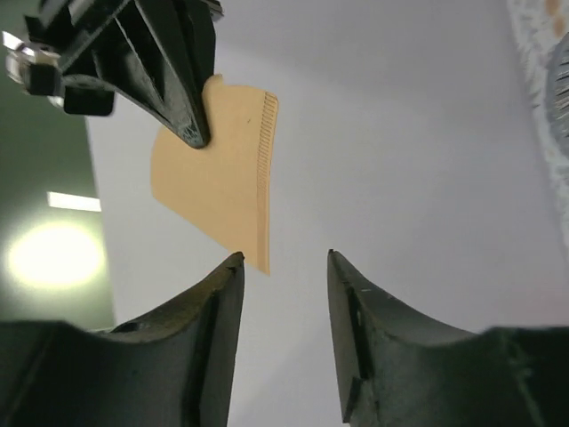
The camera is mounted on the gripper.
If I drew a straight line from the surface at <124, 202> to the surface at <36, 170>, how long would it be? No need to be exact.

108 cm

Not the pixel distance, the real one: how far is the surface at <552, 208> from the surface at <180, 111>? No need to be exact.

Close to 69 cm.

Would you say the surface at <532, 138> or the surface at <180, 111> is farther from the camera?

I think the surface at <532, 138>.

